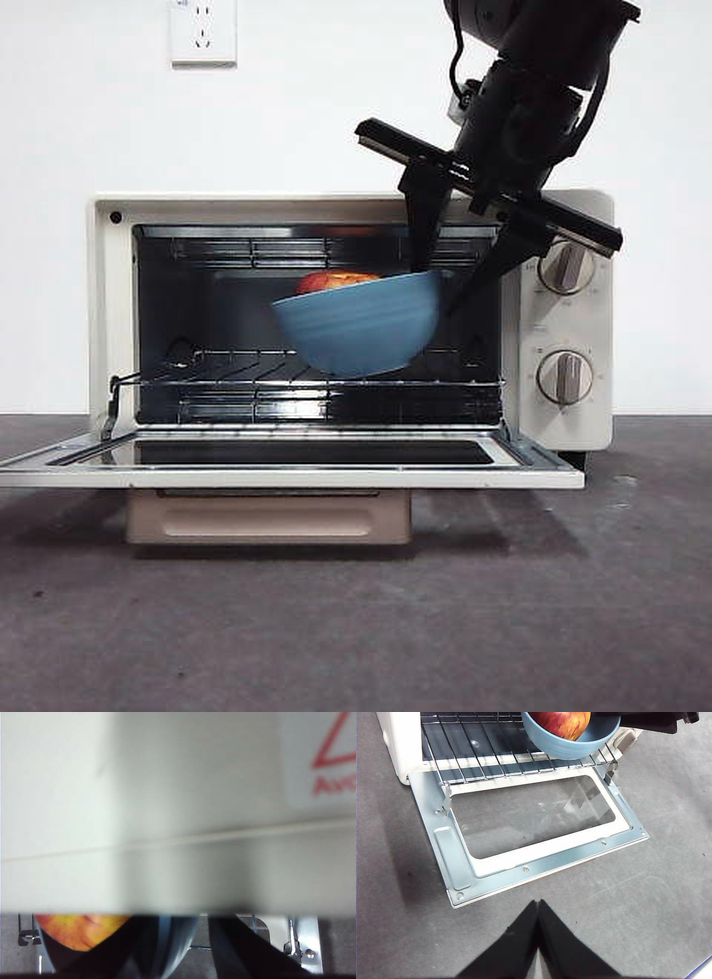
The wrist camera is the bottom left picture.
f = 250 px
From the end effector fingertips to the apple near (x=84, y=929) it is 1.9in.
